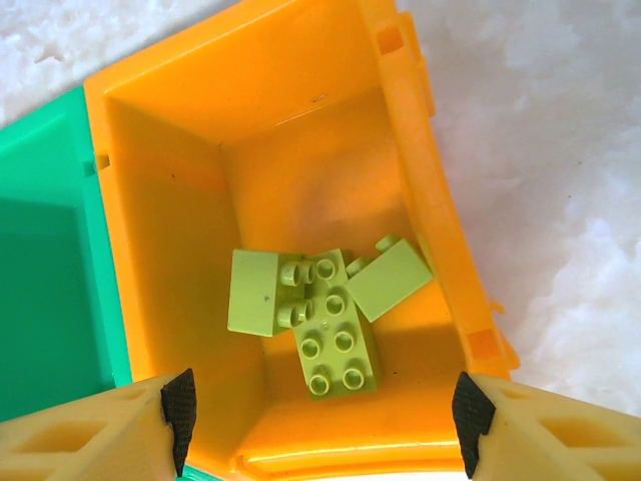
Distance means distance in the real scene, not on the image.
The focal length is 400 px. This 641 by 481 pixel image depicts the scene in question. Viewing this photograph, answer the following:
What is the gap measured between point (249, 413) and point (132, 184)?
11.4 centimetres

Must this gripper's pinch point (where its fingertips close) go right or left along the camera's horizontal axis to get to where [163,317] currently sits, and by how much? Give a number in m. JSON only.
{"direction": "left", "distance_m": 0.060}

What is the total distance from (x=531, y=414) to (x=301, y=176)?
0.155 metres

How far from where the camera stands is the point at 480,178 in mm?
176

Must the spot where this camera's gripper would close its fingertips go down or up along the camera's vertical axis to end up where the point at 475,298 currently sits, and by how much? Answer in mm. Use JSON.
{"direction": "up", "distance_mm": 21}

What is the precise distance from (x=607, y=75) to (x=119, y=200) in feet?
0.654

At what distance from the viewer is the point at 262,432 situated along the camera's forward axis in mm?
173

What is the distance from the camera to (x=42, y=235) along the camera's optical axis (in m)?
0.236

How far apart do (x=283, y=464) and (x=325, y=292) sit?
0.073m

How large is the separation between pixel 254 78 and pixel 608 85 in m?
0.145

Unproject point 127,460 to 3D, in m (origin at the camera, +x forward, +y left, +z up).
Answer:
(0.066, 0.033, -0.037)

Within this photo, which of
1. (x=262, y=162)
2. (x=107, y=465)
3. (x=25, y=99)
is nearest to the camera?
(x=107, y=465)

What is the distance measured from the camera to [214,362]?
0.556 feet

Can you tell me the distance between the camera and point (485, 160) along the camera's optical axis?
0.574ft

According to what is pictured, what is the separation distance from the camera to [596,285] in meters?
0.159

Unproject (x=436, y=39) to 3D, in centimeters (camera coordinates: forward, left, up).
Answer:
(18.3, -5.4, 9.6)

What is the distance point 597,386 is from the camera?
15.9cm

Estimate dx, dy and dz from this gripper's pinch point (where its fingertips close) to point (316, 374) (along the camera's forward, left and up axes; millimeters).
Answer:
(80, 2, -22)

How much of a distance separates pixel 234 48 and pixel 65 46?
0.678ft

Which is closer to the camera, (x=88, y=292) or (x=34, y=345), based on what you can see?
(x=34, y=345)

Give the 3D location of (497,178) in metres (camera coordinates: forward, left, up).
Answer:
(0.173, -0.078, 0.029)

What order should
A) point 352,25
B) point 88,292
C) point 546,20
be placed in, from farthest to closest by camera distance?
point 88,292
point 546,20
point 352,25

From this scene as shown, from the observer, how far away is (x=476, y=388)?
0.272ft

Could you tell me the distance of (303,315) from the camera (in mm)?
161

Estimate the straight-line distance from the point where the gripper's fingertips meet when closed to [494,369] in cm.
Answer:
4.5

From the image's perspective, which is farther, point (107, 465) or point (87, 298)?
point (87, 298)

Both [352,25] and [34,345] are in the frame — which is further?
[34,345]
